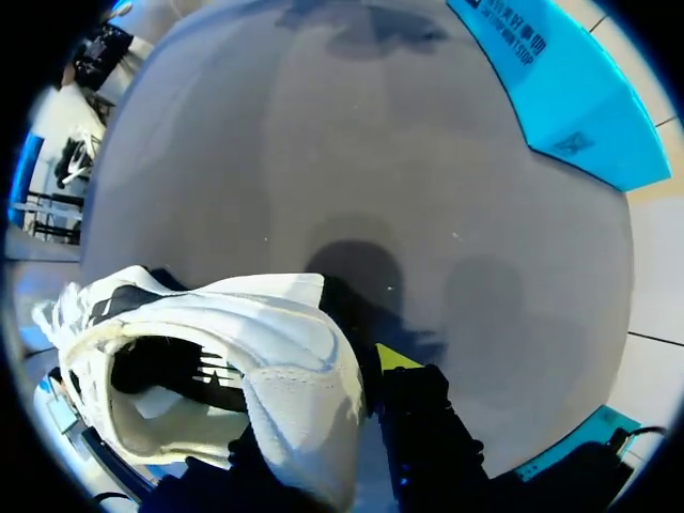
**What's the camera depth reading for point (496, 212) (cm)?**
15.2 centimetres

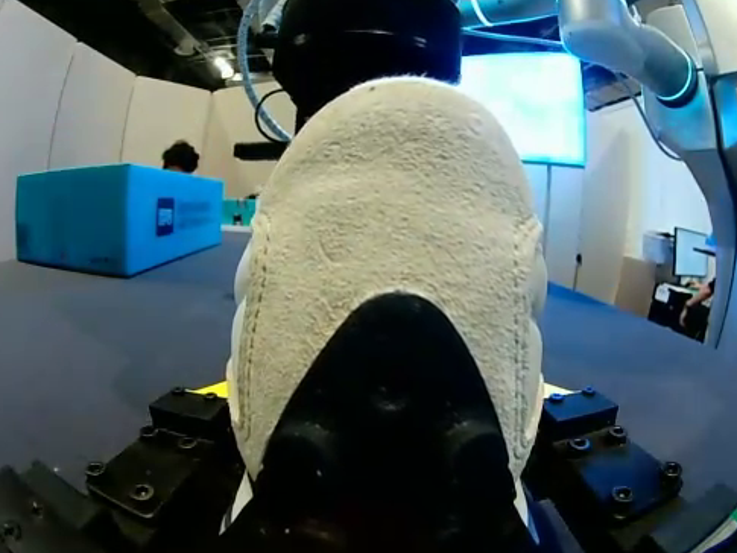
**What's the camera depth reading for point (651, 245) (cm)?**
198.7 centimetres

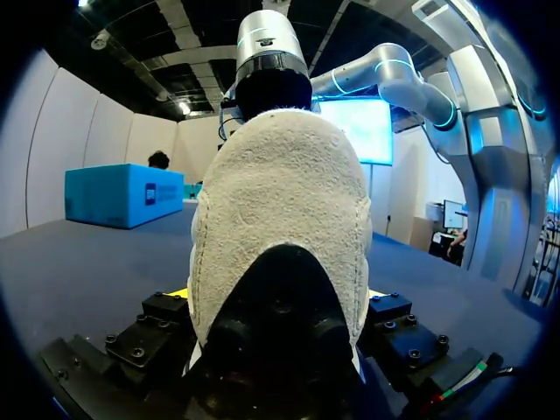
**What's the camera depth reading for point (141, 281) (cm)?**
14.2 centimetres

